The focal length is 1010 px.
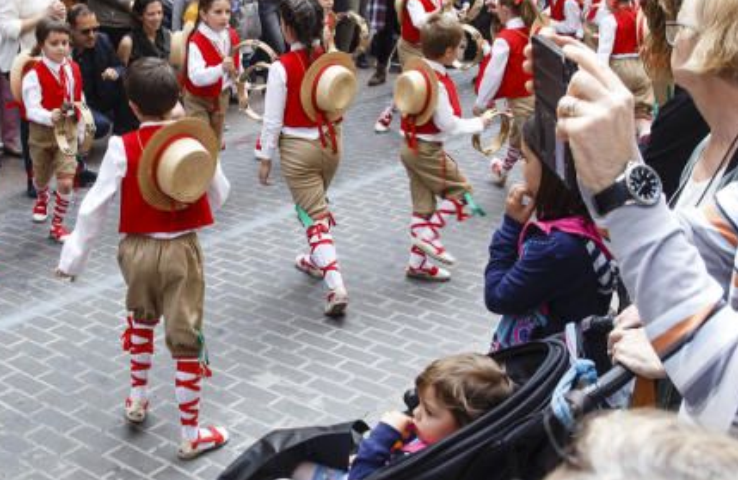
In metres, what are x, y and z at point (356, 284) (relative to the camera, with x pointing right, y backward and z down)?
(-0.09, -6.42, 0.28)

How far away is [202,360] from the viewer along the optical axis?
451 cm

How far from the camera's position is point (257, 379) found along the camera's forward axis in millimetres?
5134

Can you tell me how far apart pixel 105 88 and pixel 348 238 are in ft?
8.35

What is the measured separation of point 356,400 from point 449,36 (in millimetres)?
2879

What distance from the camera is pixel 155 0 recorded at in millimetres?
8220

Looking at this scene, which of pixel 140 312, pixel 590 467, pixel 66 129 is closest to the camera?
pixel 590 467

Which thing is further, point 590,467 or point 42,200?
point 42,200

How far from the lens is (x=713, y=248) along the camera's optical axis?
2.39 metres

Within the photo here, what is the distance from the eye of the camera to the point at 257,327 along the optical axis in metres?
5.73

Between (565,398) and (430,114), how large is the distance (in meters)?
4.05

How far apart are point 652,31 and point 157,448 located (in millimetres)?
2669

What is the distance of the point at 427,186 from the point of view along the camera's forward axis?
6496mm

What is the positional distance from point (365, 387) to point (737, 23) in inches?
110

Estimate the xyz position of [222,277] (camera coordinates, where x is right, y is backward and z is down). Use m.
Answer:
(-0.95, -6.41, 0.24)

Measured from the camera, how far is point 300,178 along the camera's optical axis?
6.16 m

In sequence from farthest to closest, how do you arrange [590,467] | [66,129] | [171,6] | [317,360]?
[171,6]
[66,129]
[317,360]
[590,467]

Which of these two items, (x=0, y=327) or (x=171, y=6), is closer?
(x=0, y=327)

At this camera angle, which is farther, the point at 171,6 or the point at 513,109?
the point at 171,6

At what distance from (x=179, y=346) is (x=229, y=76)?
4117 millimetres

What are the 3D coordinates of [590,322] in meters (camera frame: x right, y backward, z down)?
(0.62, -3.05, 0.24)

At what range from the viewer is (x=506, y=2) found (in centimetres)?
821

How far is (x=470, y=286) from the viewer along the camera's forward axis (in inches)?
254
